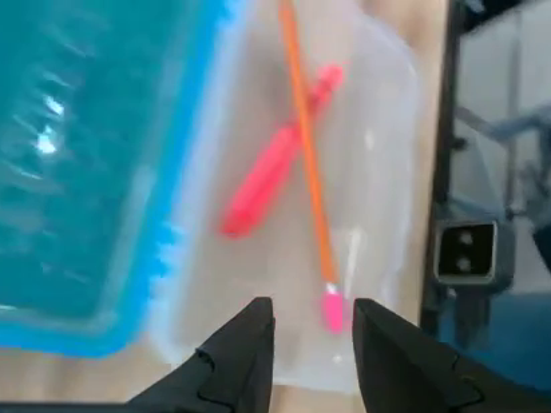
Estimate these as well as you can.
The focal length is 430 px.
Which way in the image should the gripper move, vertically, to close in on the thin orange pencil at (305, 141)? Reply with up or down. Format: JSON

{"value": "up"}

If the robot moves its gripper to the left, does the gripper head away from the orange-red pen at (277, 158)? Format: JSON

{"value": false}

